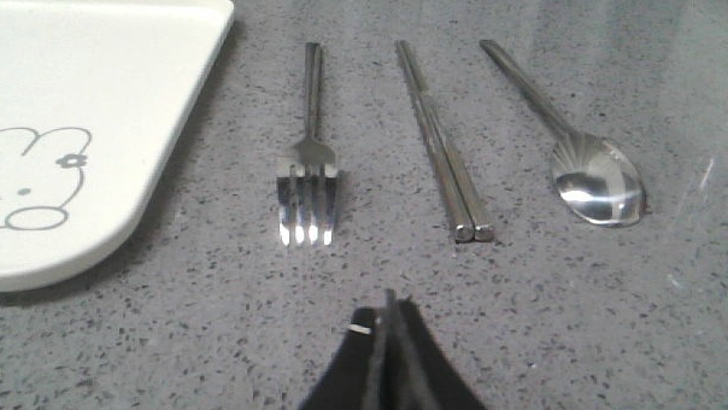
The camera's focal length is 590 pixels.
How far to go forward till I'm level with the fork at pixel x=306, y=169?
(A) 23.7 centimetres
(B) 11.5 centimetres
B
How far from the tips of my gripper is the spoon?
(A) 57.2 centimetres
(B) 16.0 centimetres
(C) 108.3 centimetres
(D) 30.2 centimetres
B
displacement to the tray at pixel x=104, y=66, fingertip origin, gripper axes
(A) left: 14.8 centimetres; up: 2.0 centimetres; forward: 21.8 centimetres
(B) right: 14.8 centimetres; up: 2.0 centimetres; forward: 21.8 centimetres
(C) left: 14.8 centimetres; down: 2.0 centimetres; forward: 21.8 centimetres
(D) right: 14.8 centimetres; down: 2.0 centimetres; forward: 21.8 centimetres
A
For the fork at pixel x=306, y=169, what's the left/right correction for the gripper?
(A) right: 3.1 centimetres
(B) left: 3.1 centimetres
B
